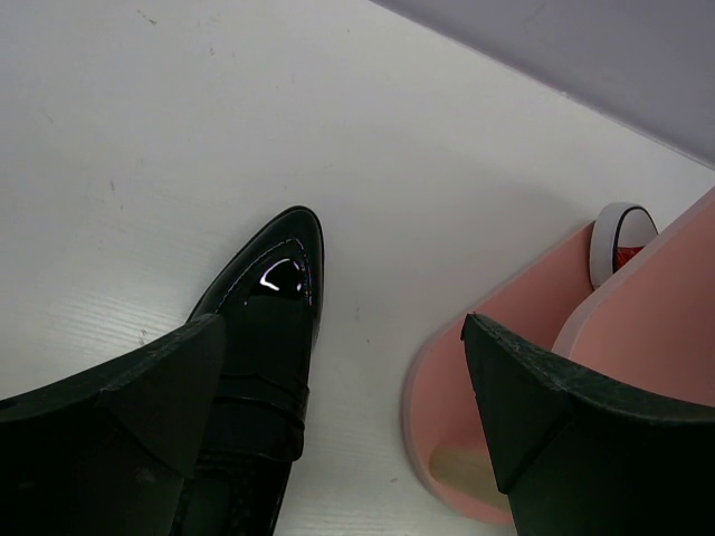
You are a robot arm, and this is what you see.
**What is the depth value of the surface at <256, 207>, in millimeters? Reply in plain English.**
The distance from the camera to the surface at <256, 207> is 371 millimeters.

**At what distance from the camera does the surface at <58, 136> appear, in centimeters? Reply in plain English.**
The depth of the surface at <58, 136> is 33.0 centimeters.

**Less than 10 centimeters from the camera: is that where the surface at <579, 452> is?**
yep

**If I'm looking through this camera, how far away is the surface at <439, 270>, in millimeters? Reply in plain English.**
In this image, the depth of the surface at <439, 270> is roughly 419 millimeters.

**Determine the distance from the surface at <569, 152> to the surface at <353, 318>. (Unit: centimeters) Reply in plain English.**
The 3D distance between the surface at <569, 152> and the surface at <353, 318> comes to 33.9 centimeters.

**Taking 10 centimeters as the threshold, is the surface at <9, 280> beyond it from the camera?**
yep

